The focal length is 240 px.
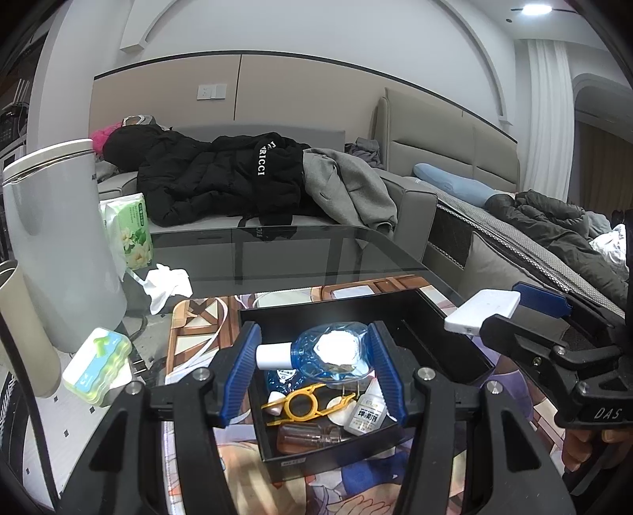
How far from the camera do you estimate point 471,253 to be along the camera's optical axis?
28.33 inches

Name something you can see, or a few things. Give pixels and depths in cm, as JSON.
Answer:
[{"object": "black box", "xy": [430, 333], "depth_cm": 21.0}]

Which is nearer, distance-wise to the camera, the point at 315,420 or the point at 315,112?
the point at 315,420

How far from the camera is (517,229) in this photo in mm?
802

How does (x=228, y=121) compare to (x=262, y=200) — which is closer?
(x=262, y=200)

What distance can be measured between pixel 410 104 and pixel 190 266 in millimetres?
1609

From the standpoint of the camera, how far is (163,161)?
747 mm

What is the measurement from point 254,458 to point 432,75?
2.166m

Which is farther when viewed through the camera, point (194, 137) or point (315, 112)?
point (315, 112)

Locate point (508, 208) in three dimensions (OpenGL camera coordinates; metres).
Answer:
(0.976, 0.274, -0.913)

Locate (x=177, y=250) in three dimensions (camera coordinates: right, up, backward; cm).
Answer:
(-26.1, 2.4, -40.9)

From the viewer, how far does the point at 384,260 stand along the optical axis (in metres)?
0.456

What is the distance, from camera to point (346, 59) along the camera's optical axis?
1.128 meters

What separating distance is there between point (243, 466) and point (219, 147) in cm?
108.1

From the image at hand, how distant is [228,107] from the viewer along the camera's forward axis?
113.2 cm

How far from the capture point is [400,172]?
1378 millimetres

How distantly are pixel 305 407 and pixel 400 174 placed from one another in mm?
1483

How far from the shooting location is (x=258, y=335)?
0.380 feet
